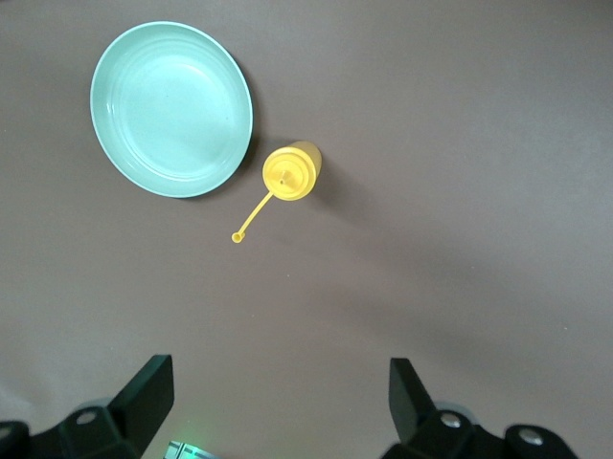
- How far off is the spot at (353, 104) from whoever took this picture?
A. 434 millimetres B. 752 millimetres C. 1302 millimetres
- A. 434 millimetres
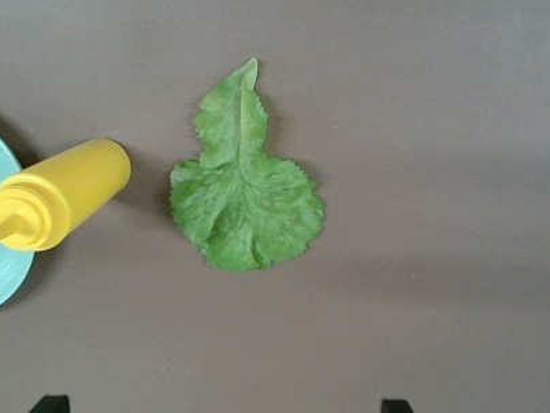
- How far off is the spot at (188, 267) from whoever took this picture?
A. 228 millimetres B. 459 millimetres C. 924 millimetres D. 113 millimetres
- B. 459 millimetres
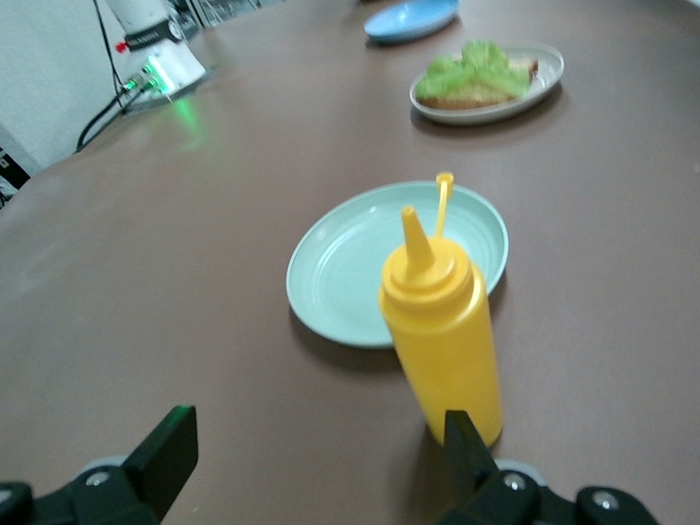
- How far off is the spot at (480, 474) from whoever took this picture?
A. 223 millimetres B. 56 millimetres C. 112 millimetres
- C. 112 millimetres
